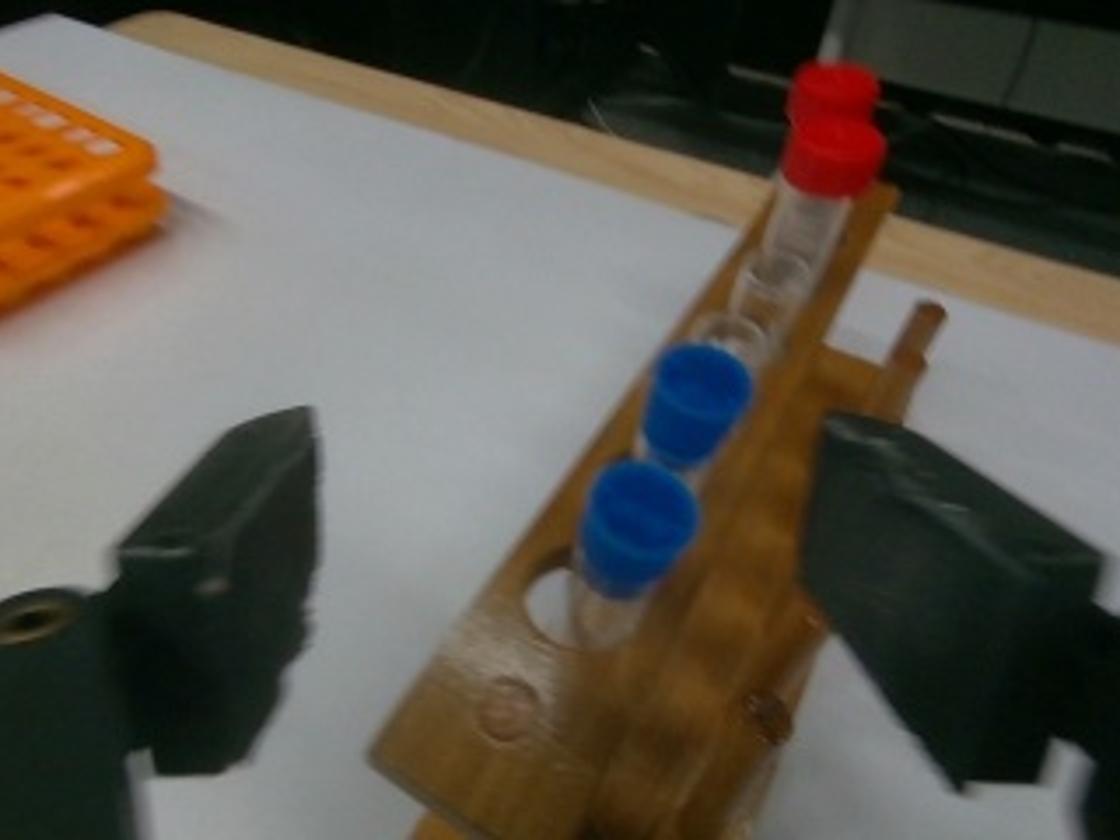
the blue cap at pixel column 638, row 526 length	0.02 meters
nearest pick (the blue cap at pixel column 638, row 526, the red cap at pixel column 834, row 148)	the blue cap
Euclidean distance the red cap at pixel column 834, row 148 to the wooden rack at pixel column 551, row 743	0.14 meters
